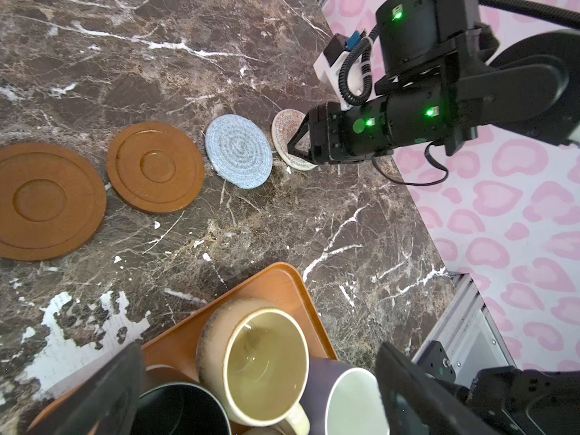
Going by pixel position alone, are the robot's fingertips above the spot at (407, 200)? No.
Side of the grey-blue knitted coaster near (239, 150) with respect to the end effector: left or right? Left.
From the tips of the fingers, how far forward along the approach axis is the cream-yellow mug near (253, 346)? Around 0.127 m.
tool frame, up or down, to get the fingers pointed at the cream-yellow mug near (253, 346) Down.
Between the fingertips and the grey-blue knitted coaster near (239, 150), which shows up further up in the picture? The grey-blue knitted coaster near (239, 150).
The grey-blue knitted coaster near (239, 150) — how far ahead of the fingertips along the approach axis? Around 0.295 m.
